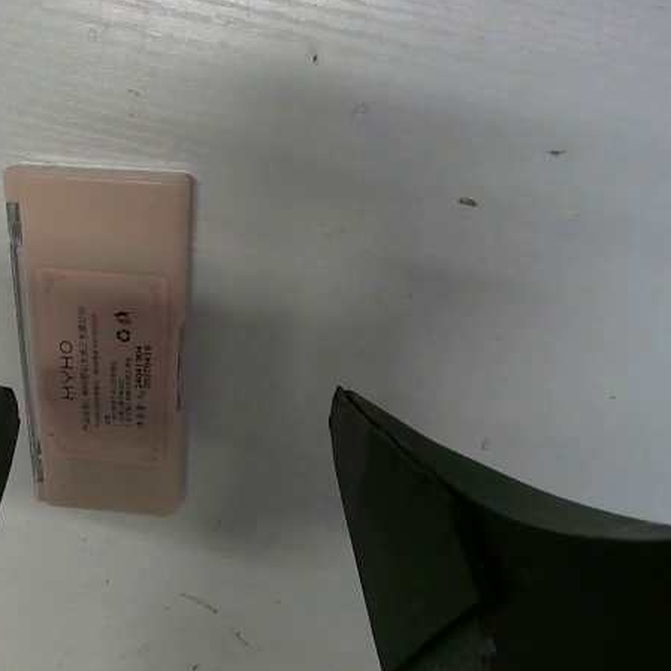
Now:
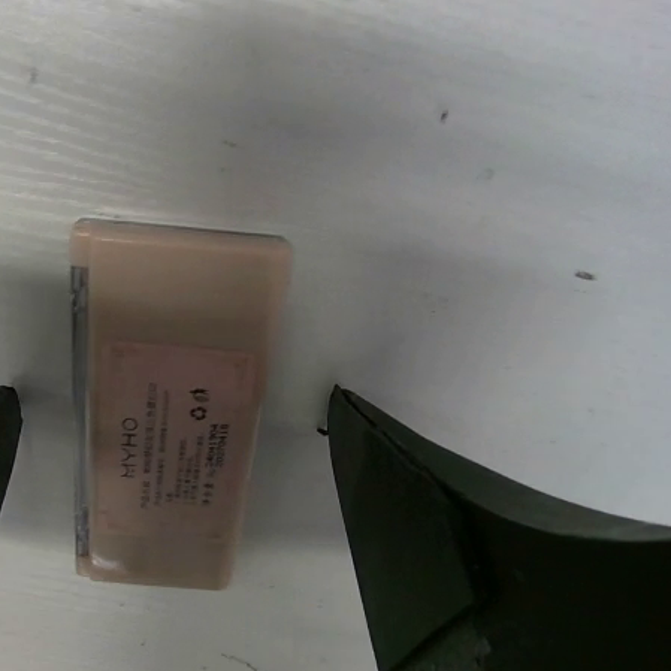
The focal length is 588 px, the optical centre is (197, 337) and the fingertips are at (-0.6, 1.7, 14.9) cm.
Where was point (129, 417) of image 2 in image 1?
[64, 340]
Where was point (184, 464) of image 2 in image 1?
[116, 385]
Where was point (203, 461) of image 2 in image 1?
[133, 382]
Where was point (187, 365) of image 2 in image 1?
[109, 290]
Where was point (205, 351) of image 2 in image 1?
[123, 276]
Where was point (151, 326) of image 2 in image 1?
[75, 254]
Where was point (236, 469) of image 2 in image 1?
[162, 391]
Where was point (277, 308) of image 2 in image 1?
[182, 236]
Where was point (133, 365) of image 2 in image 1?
[63, 290]
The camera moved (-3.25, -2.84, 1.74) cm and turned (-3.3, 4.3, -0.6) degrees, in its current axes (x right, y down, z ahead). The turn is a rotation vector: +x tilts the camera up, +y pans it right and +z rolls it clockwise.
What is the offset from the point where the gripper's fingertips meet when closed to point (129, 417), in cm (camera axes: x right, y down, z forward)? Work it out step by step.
Match in image 1: (64, 340)
Lens distortion: small
Corrected for the turn = (64, 340) rotated by (3.3, -4.3, 0.6) degrees = (17, 304)
Disparity in y = 304 - 417 = -113 px
Pixels from centre = 304 - 337 = -33 px
Depth = (focal length * move down - pixels from centre * move ahead) / disparity = (588 * (-2.84) - (-33) * 1.74) / (-113) = (-1669.92 - (-57.42)) / (-113) = -1612.5 / (-113) = 14.3 cm
Right of the camera = (x - centre x) * depth / focal length = (129 - 197) * 14.3 / 588 = -1.7 cm
Down from the camera = (y - centre y) * depth / focal length = (417 - 337) * 14.3 / 588 = 1.9 cm
From the fingertips = (right, down, depth) - fingertips = (-1.7, 1.9, 14.3) - (-0.6, 1.7, 14.9) = (-1.1, 0.2, -0.6) cm
Between the fingers? yes
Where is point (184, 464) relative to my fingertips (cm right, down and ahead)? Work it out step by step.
Match in image 1: (116, 385)
Lens distortion: small
Corrected for the turn = (116, 385) rotated by (3.3, -4.3, 0.6) degrees = (70, 350)
Disparity in x = 70 - 184 = -114 px
Pixels from centre = 70 - 197 = -127 px
Depth = (focal length * move right - pixels from centre * move ahead) / disparity = (588 * (-3.25) - (-127) * 1.74) / (-114) = (-1911 - (-220.98)) / (-114) = -1690.02 / (-114) = 14.8 cm
Right of the camera = (x - centre x) * depth / focal length = (184 - 197) * 14.8 / 588 = -0.3 cm
Down from the camera = (y - centre y) * depth / focal length = (464 - 337) * 14.8 / 588 = 3.2 cm
From the fingertips = (right, down, depth) - fingertips = (-0.3, 3.2, 14.8) - (-0.6, 1.7, 14.9) = (0.3, 1.5, -0.1) cm
Between the fingers? yes
